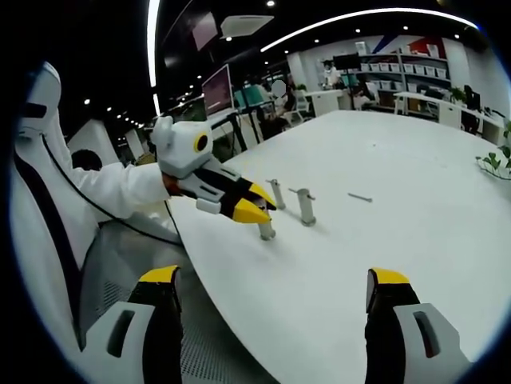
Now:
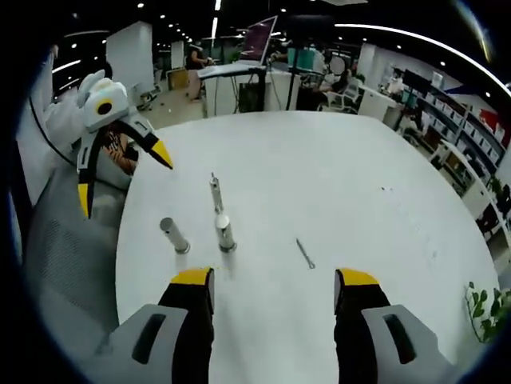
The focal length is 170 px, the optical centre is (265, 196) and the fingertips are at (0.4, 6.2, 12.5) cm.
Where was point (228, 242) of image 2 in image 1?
[309, 217]
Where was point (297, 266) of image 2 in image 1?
[361, 205]
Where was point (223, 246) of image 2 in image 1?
[306, 221]
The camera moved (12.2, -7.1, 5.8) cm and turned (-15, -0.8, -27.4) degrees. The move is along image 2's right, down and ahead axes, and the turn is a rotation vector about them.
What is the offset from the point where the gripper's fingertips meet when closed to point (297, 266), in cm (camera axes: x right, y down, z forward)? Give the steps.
In image 1: (361, 205)
Lens distortion: too large to triangulate
Estimated depth ~ 22.1 cm
Right of the camera ~ 4.5 cm
Down from the camera ~ 9.8 cm
Offset = (right, down, depth) - fingertips = (4.5, 9.8, 22.1) - (0.4, 6.2, 12.5) = (4.1, 3.6, 9.6) cm
Would closing now pinch that exact spot? no
